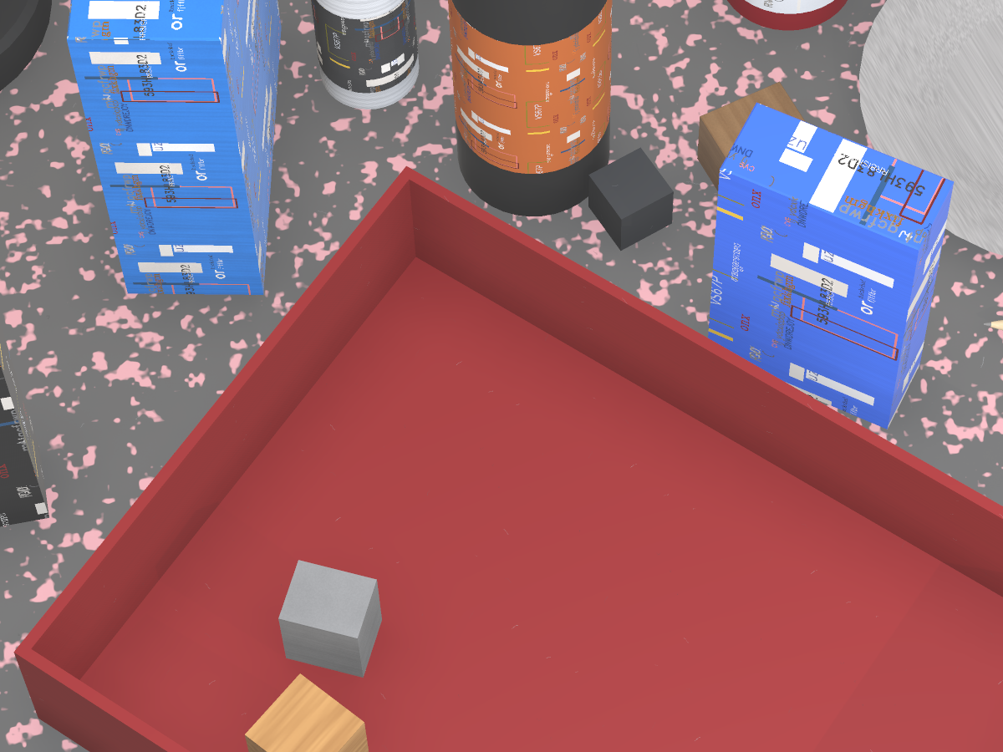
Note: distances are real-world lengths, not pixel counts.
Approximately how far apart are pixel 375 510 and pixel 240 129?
192 mm

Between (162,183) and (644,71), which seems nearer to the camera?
(162,183)

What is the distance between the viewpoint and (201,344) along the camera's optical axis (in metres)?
1.615

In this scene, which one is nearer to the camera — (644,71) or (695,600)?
(695,600)

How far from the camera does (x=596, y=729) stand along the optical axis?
4.961 feet

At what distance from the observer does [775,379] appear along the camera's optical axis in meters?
1.514

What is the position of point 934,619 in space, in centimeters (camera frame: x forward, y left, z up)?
(153.5, -19.9, -11.2)

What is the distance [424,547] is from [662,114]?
267 mm

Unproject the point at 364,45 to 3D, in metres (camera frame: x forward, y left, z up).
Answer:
(1.627, 0.067, 0.161)

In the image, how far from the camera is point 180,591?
154.9 cm

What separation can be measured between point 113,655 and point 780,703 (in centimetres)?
30.7

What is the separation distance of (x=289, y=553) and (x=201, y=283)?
0.489 feet

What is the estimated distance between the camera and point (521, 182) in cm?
161.8

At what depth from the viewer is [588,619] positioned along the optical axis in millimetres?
1538

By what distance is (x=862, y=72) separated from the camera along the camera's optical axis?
1665 mm

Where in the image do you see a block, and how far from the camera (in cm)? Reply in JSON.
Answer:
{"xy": [630, 199], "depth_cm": 161.4}

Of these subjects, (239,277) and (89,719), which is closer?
(89,719)

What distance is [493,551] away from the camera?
1.556m
